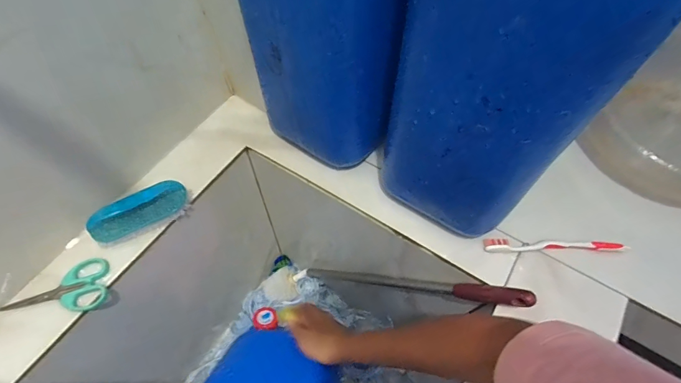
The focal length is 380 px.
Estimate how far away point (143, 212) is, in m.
0.470
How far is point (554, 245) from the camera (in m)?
0.471
